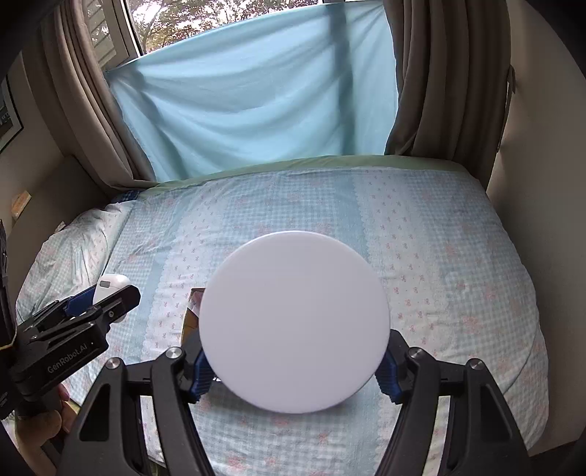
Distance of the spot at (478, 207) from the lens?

0.539 m

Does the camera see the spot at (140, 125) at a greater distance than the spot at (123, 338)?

Yes

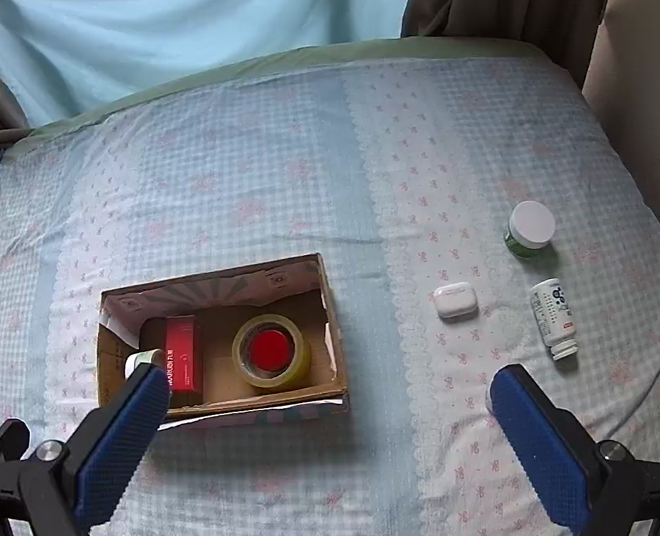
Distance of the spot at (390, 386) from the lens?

0.475 m

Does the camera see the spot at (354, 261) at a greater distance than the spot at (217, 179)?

No

